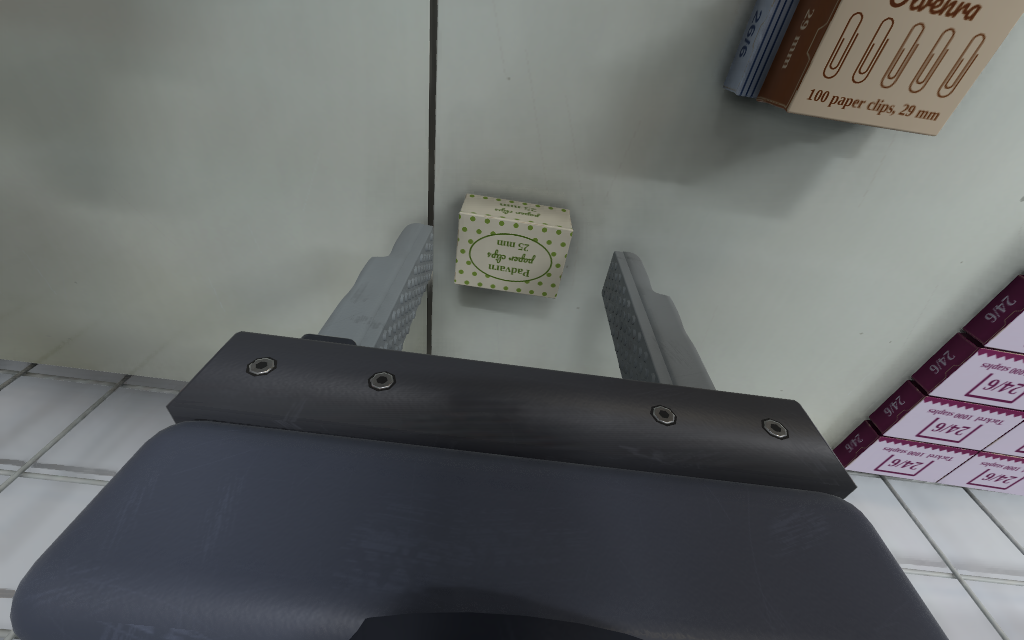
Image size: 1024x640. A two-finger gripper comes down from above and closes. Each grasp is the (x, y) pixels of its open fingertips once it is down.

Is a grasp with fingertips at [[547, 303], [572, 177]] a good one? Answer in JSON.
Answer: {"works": true}

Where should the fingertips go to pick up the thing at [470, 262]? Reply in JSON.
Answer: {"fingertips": [[473, 307], [535, 147]]}

